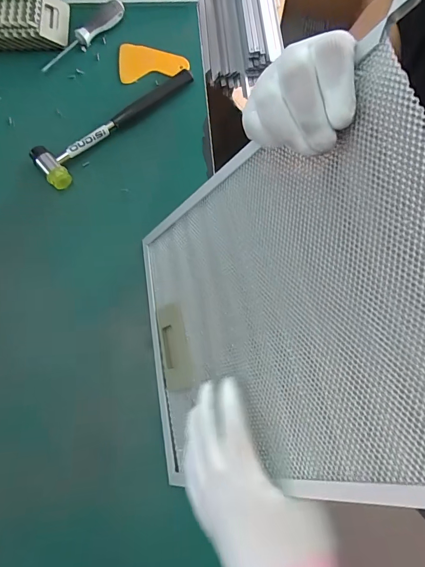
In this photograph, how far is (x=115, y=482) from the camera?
16.46 inches

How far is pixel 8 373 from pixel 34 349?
3.2 cm

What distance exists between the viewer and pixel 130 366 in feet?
1.48

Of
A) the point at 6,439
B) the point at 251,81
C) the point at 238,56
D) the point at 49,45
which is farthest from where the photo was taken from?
the point at 238,56

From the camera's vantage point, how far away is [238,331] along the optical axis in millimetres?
339

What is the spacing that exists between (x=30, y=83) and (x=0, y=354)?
1.203 ft

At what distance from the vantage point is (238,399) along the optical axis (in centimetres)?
33.1

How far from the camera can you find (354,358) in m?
0.28

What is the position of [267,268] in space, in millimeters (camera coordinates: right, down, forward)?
(45, -14, 317)

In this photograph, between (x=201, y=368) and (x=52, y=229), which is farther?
(x=52, y=229)

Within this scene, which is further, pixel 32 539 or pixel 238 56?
pixel 238 56

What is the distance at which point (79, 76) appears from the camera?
20.18 inches

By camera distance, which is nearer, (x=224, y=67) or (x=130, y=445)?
(x=130, y=445)

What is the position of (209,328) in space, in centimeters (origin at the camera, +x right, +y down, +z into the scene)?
(-0.3, 3.8, 36.6)

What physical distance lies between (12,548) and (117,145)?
1.442ft

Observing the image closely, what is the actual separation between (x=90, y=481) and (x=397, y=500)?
0.970ft

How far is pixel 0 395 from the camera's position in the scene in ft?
1.40

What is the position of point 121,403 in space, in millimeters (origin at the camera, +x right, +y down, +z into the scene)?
(-99, 126, 442)

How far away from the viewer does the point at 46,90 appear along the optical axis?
0.50 m

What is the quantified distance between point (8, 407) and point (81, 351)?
0.09 meters

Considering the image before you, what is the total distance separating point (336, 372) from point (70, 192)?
378mm

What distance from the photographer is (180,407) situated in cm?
40.1

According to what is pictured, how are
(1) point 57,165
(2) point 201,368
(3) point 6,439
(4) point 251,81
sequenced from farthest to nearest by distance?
(4) point 251,81 > (1) point 57,165 > (3) point 6,439 > (2) point 201,368
